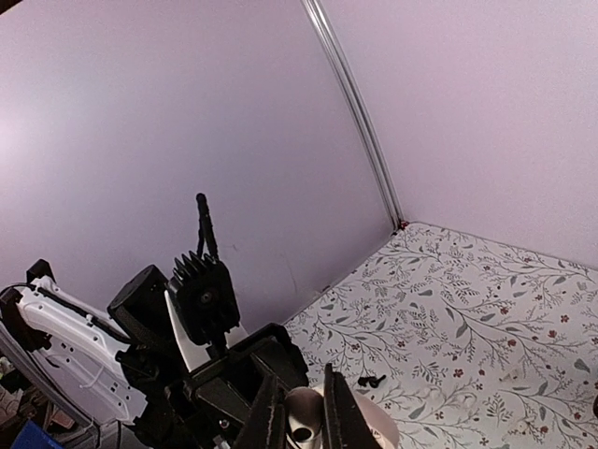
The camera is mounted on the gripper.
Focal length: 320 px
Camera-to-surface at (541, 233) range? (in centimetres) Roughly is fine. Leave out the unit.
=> 52
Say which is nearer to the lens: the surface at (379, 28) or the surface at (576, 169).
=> surface at (576, 169)
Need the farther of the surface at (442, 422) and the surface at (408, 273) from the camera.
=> surface at (408, 273)
